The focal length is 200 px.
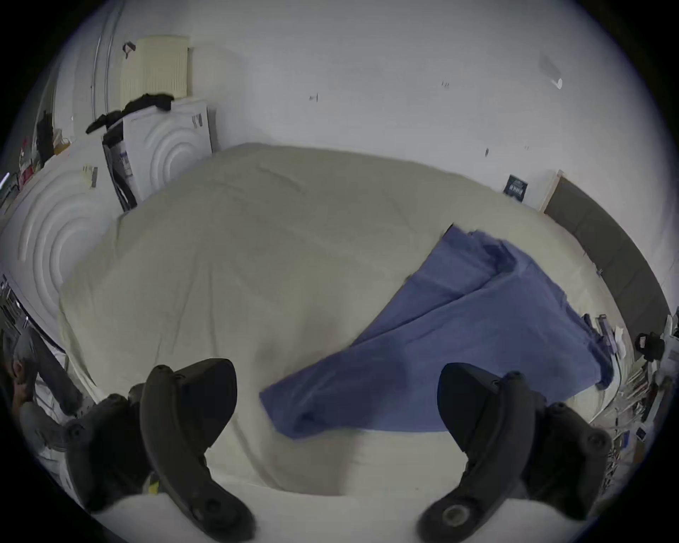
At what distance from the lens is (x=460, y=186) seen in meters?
0.709

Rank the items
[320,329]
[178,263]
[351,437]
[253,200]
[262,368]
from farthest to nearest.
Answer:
[253,200] > [178,263] > [320,329] > [262,368] > [351,437]

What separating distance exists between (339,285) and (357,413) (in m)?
0.162

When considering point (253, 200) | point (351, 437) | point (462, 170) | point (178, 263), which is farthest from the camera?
point (462, 170)

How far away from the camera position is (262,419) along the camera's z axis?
154mm

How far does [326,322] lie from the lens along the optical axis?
235 millimetres

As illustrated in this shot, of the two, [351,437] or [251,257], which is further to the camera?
[251,257]

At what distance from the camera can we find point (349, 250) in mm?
322

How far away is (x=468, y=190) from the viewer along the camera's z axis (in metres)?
0.686

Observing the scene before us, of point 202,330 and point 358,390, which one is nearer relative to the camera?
point 358,390

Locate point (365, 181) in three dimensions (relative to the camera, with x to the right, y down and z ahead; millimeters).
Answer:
(76, -270, 554)

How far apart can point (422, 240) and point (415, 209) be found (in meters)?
0.132

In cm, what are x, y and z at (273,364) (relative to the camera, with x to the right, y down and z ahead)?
(-7.2, 9.9, 19.5)

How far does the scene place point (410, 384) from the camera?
0.186 meters

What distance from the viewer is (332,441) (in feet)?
0.482

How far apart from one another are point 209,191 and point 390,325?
56.7 cm

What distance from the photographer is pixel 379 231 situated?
37.1cm

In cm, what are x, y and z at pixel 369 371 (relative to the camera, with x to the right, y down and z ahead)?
(3.1, 10.5, 19.5)

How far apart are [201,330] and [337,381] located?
0.178m

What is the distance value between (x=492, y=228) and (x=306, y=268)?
54.0cm

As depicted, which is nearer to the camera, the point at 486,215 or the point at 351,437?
the point at 351,437

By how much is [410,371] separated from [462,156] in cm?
114.8

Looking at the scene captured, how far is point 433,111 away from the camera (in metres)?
0.718
